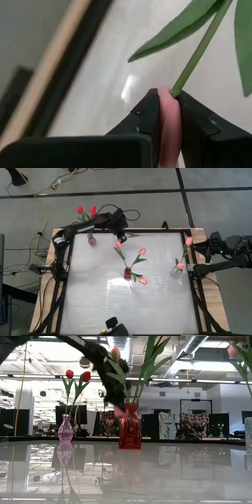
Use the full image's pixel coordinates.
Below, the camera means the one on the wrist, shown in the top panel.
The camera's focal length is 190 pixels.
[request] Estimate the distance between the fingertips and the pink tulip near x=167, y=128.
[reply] approx. 27 millimeters
